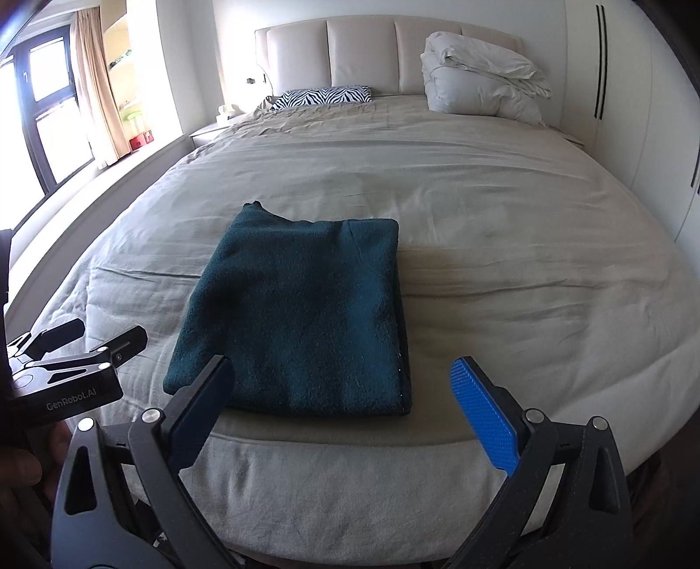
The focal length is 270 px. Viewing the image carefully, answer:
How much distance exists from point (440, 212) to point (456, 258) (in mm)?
114

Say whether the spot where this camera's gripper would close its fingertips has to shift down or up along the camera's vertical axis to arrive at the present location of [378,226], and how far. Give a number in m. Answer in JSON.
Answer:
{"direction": "up", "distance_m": 0.106}

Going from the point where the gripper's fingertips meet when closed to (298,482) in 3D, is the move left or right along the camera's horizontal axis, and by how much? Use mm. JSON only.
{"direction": "left", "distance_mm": 37}

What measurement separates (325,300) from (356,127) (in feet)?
2.746

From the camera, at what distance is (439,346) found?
242mm

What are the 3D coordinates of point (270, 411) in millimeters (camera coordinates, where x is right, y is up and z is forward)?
(-62, -107, 202)

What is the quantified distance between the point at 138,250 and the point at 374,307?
1.484 ft

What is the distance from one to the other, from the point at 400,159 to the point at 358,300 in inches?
17.85

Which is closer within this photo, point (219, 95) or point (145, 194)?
point (145, 194)

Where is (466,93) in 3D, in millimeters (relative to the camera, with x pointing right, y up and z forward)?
(565, 885, 934)

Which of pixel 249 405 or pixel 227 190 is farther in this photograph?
pixel 227 190

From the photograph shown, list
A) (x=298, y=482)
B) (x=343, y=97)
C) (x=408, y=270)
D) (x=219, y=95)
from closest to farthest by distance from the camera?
(x=298, y=482), (x=408, y=270), (x=343, y=97), (x=219, y=95)

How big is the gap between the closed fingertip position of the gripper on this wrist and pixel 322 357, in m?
0.101

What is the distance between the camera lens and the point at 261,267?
0.298 metres

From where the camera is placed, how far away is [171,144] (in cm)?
137.9

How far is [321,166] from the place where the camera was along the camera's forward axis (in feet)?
1.846

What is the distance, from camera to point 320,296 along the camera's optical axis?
26.9 cm

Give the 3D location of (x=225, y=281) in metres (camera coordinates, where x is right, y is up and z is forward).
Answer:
(-0.134, 0.003, 0.284)

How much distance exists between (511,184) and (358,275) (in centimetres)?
44.2

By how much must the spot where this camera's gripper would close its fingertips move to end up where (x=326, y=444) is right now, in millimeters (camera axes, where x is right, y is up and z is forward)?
(-16, -91, 57)

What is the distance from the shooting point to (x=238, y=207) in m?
0.455

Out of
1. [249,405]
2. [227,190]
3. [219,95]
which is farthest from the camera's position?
[219,95]

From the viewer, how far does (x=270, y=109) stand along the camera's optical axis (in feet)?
4.547

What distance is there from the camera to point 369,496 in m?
0.154

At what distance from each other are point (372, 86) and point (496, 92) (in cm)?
87.1

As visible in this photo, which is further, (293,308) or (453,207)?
(453,207)

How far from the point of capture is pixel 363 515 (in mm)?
143
